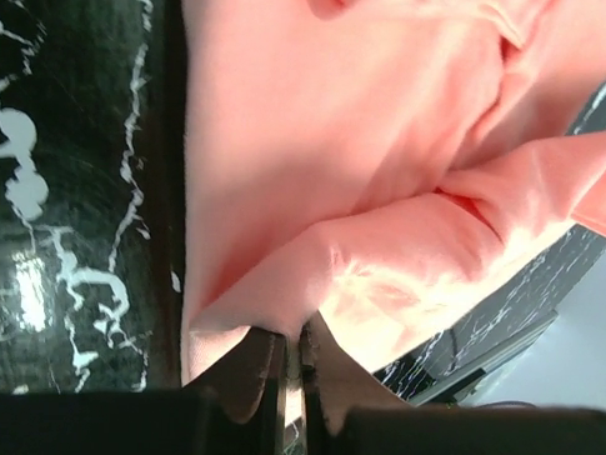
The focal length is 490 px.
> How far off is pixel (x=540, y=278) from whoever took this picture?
51.3 cm
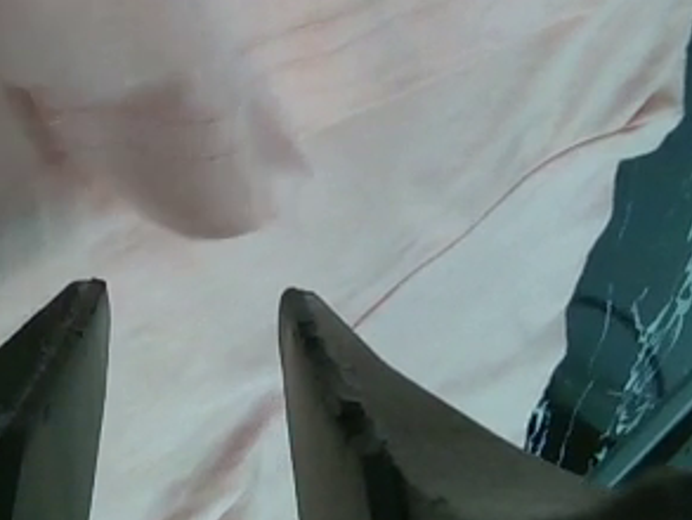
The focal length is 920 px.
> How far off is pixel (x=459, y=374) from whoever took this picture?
31.2 cm
